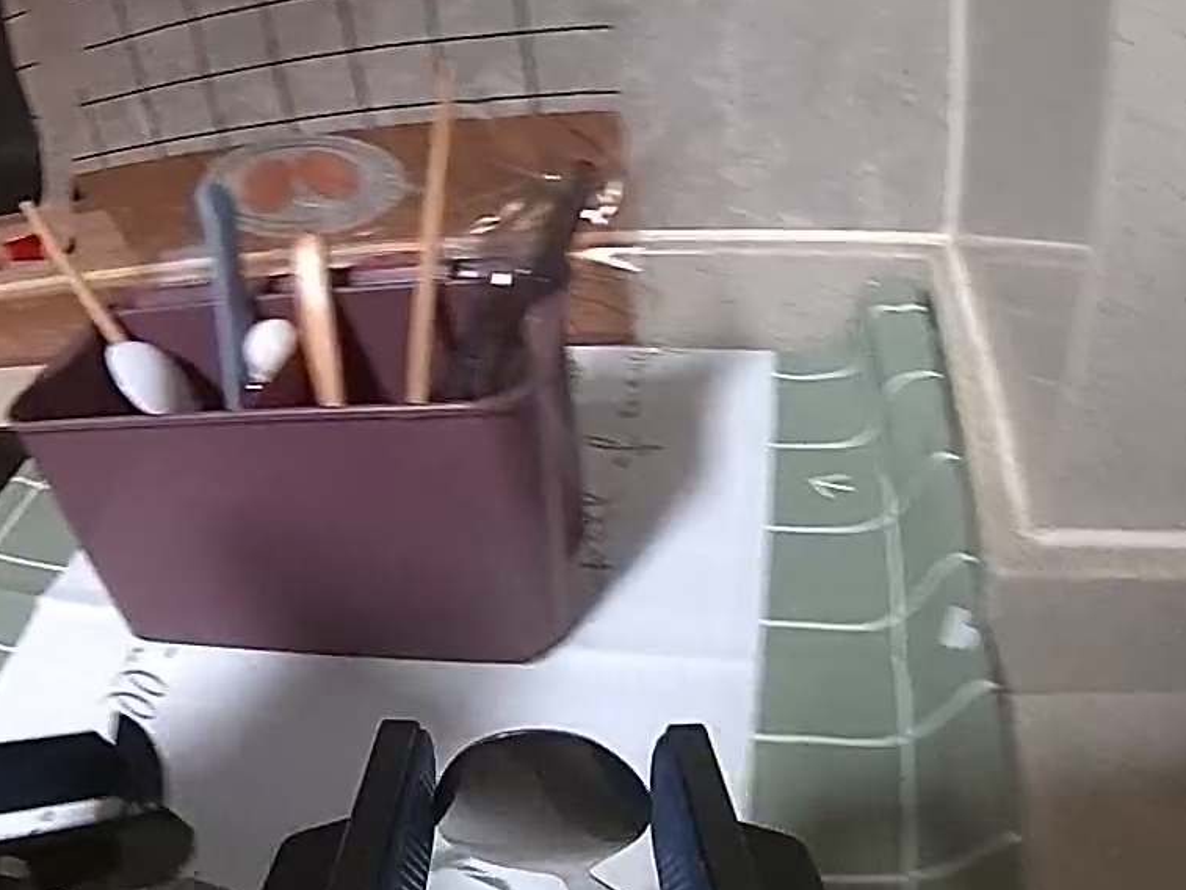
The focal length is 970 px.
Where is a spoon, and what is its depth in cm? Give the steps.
Location: (549, 803)
Opposite edges: (523, 870), (589, 740)
Span in the image = √((589 - 523)² + (870 - 740)²) = 146 px
Physical span ≈ 2.2 cm
Distance from the camera = focal length × physical span / span in the image = 970 × 2.2 / 146 = 14.6 cm
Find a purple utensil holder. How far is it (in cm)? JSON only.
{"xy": [375, 527], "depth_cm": 29.5}
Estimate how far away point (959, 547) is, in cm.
28.8
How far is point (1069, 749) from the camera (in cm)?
26.7
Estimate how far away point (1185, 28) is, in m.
0.160
